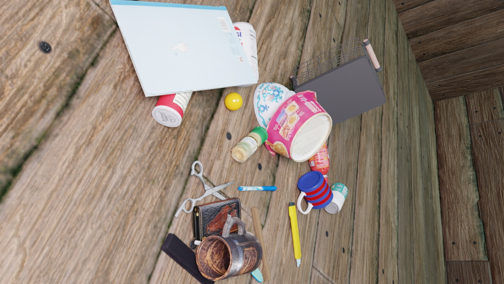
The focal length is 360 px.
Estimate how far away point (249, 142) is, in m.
0.80
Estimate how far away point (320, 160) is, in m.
1.04
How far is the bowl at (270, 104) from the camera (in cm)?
92.9
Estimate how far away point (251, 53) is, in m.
0.79
